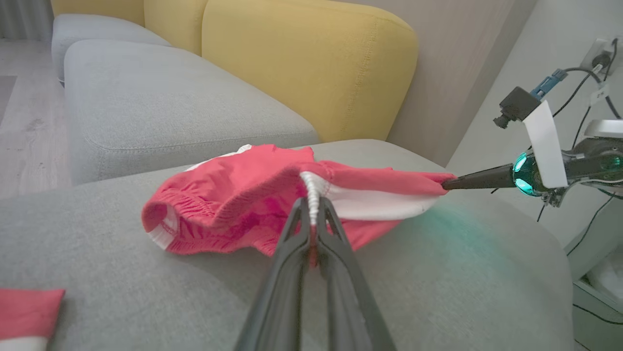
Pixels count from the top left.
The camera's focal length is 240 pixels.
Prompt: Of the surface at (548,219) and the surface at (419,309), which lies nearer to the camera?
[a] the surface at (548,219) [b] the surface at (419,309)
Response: [b]

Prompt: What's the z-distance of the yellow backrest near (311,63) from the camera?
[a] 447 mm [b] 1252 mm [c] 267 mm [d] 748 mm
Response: [d]

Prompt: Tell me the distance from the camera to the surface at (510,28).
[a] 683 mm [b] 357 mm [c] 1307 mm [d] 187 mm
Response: [a]

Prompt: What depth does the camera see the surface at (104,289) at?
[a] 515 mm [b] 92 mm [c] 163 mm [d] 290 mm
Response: [c]

